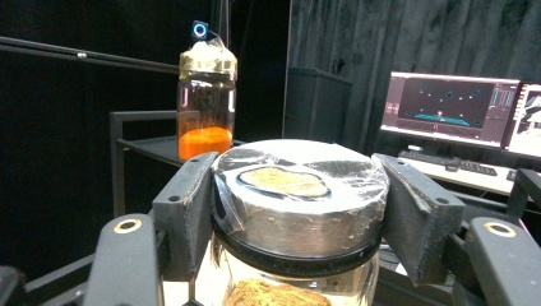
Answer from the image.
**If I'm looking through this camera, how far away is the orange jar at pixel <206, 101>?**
about 262 mm

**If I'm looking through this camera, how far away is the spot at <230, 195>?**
about 78 mm

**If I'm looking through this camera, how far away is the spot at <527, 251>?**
about 60 mm

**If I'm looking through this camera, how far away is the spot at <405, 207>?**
about 84 mm

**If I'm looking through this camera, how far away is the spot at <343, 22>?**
about 2311 mm

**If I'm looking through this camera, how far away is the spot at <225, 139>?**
about 275 mm

